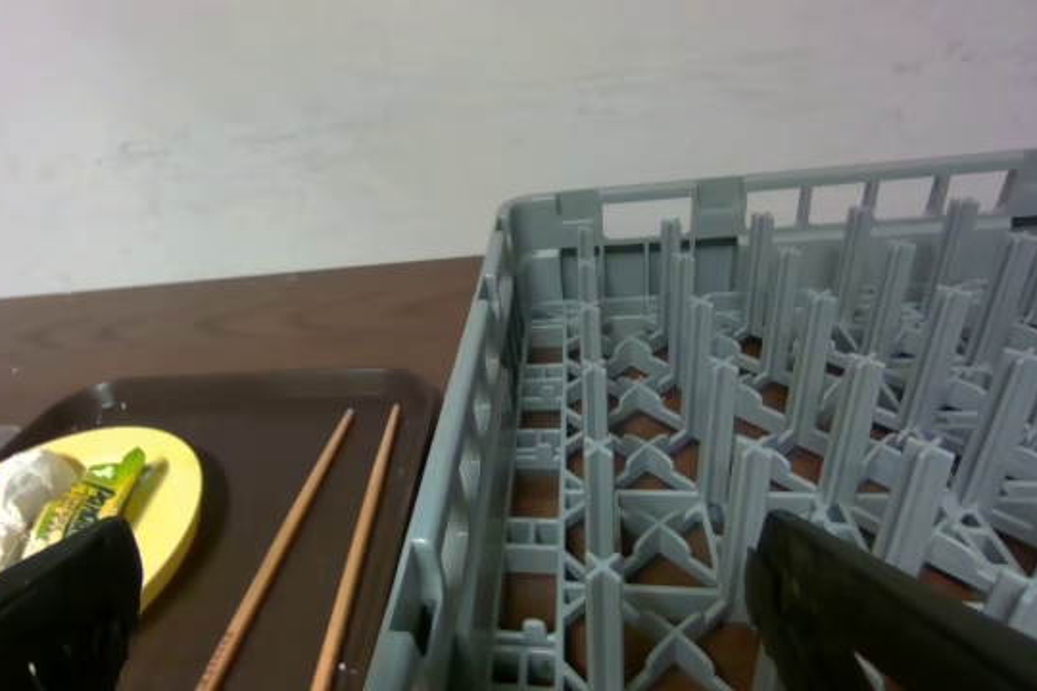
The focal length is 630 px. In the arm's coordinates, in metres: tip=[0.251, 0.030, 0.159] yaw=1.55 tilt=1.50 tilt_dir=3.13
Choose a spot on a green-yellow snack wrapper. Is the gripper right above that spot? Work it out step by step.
Green-yellow snack wrapper: pixel (96, 498)
Where the gripper would land: below the picture
Offset right in the picture ≈ -0.229 m
Offset up in the picture ≈ 0.209 m
Picture right, in the arm's axes = (cos(yaw), sin(yaw)) = (cos(1.55), sin(1.55)) = (0.021, 1.000)
Picture up, in the arm's axes = (-sin(yaw), cos(yaw)) = (-1.000, 0.021)
Move = offset right × picture right + offset up × picture up = -0.229 × (0.021, 1.000) + 0.209 × (-1.000, 0.021) = (-0.214, -0.225) m
New position = tip + move = (0.251, 0.030) + (-0.214, -0.225) = (0.037, -0.195) m
Distance to move = √((-0.214)² + (-0.225)²) = 0.311 m
Lined up (within 0.02 m)? 0.311 ≥ 0.02, so no
